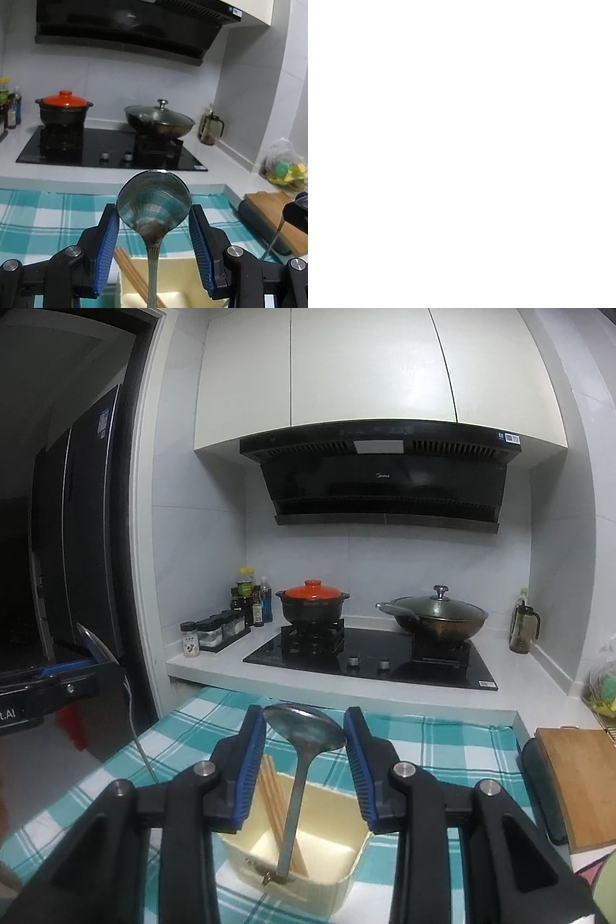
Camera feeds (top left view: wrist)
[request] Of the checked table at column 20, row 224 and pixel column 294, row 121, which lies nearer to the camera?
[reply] The checked table at column 20, row 224.
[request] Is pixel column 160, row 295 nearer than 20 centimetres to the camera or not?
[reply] Nope.
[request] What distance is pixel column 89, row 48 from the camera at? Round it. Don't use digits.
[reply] Ninety-eight centimetres.
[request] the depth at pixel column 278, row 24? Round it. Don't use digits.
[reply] Seventy-five centimetres.
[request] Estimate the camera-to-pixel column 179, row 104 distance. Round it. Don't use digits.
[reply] One hundred twenty-four centimetres.
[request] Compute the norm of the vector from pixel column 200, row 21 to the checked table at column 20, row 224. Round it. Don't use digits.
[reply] One hundred seven centimetres.
